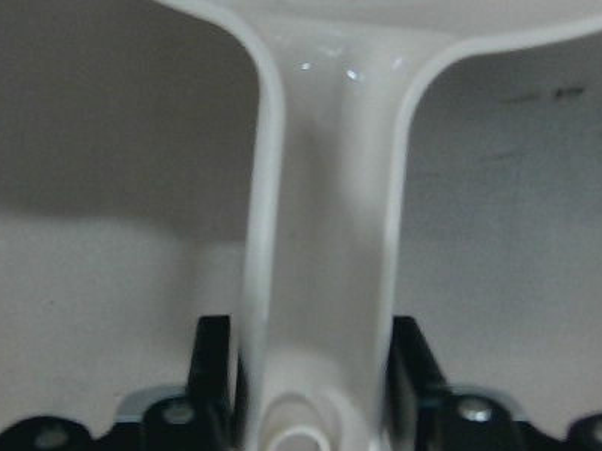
> Check which of the point at [396, 108] and the point at [80, 115] is farther from the camera.
the point at [80, 115]
> what depth is the point at [369, 226] at
Give it in mm.
approximately 153 mm
> Work out how far the point at [21, 295] is from the camera's viewpoint. Give it in mm.
approximately 209 mm
